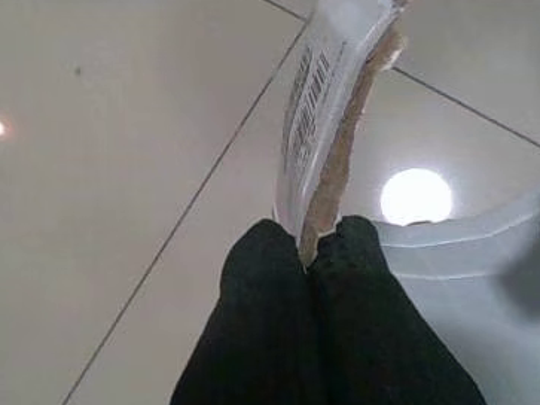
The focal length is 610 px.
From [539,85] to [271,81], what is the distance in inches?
10.17

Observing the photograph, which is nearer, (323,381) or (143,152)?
(323,381)

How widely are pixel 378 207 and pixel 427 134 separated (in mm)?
84

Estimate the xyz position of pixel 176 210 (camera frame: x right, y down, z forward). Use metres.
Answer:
(-0.100, 0.009, 0.646)

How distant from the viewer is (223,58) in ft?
2.124

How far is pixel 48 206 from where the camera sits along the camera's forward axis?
2.228 feet

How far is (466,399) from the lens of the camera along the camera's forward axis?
6.4 cm

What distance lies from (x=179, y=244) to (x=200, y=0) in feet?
0.875

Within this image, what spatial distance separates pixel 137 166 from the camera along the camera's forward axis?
65.7 cm

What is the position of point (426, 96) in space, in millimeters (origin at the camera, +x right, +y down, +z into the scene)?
(151, -103, 596)

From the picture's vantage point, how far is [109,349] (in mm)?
643

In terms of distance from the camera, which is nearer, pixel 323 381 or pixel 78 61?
pixel 323 381

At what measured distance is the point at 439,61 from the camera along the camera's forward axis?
0.595 metres

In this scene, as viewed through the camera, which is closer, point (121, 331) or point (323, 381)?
point (323, 381)

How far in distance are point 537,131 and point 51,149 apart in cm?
51.1

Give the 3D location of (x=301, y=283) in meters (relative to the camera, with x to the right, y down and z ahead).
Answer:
(0.004, 0.010, 0.077)

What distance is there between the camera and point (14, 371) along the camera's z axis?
0.668 meters

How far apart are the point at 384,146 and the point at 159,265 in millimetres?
264

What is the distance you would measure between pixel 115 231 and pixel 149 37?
217 millimetres

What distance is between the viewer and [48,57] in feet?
2.303

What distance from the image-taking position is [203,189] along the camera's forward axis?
641mm
